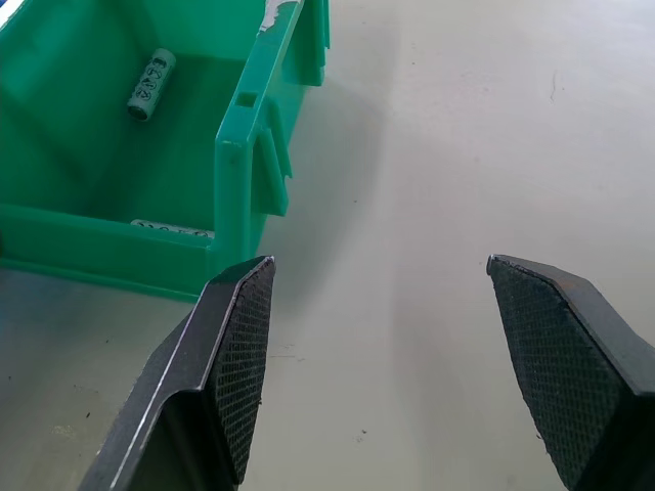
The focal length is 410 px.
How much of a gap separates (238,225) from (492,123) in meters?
0.154

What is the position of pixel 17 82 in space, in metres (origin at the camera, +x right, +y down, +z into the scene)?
(-0.133, -0.071, 0.173)

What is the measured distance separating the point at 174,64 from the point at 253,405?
0.759 ft

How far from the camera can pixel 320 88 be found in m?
0.232

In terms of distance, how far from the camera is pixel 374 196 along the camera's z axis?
195mm

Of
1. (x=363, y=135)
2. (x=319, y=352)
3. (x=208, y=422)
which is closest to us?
(x=208, y=422)

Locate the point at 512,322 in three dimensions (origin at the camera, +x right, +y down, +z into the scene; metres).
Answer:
(0.043, 0.017, 0.090)

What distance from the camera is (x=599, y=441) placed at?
0.060 m

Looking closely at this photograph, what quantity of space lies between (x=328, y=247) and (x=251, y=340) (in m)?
0.106

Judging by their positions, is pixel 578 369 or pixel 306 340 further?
pixel 306 340

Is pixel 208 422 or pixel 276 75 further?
pixel 276 75

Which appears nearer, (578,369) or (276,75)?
(578,369)

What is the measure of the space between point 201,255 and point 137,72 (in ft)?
0.519

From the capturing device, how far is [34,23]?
18.0 centimetres

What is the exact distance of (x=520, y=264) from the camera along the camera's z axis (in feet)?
0.286

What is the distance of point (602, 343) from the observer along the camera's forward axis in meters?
0.061

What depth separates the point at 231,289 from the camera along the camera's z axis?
74 mm

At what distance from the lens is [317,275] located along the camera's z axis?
172 mm

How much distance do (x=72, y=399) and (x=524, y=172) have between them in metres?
0.221

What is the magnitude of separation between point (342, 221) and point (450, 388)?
8.5cm

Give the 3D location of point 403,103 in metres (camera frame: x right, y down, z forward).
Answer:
(0.046, -0.080, 0.227)

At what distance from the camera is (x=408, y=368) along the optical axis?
149 millimetres

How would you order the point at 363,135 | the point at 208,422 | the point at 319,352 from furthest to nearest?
1. the point at 363,135
2. the point at 319,352
3. the point at 208,422
